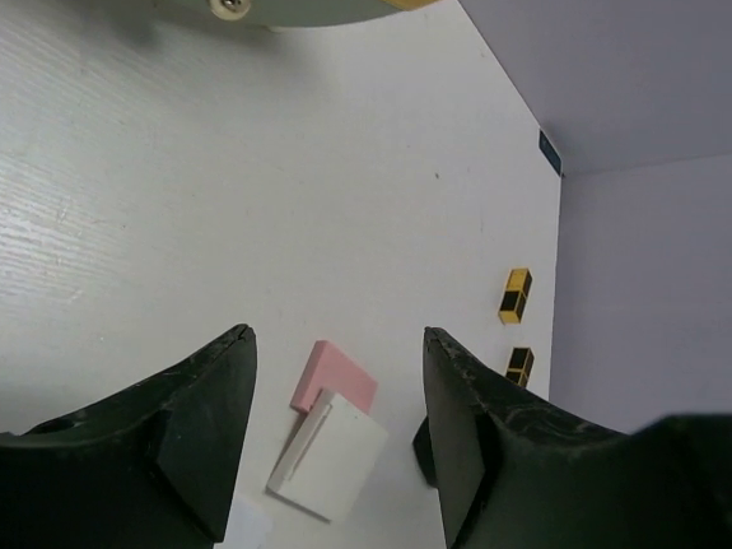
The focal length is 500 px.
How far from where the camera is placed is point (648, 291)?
779 mm

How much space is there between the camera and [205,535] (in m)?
0.099

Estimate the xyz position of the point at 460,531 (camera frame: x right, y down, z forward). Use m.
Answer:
(0.018, 0.048, 0.093)

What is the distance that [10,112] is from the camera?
0.219 metres

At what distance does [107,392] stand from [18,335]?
0.165 ft

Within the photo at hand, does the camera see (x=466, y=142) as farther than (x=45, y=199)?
Yes

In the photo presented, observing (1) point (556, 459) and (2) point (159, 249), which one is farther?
(2) point (159, 249)

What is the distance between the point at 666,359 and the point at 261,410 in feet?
2.162

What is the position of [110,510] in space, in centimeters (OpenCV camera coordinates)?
(-3.3, 3.0, 6.2)

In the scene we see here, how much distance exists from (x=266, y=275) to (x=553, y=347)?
63.9cm

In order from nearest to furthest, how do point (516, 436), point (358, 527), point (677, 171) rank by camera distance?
point (516, 436) → point (358, 527) → point (677, 171)

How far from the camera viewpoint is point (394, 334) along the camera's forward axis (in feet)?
1.465

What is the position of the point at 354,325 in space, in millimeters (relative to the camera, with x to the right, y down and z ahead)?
(-9, 41, 404)

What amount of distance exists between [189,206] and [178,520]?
9.08 inches

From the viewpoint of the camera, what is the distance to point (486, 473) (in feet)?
0.241

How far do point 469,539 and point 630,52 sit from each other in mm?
684

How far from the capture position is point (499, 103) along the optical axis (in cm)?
65.5

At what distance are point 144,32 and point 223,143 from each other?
2.83 inches

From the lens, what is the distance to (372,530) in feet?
1.348

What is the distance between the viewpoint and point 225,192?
0.309 m

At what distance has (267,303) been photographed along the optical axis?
0.332 meters

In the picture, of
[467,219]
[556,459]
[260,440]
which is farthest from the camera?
[467,219]

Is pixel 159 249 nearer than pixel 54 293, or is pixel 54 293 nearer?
pixel 54 293
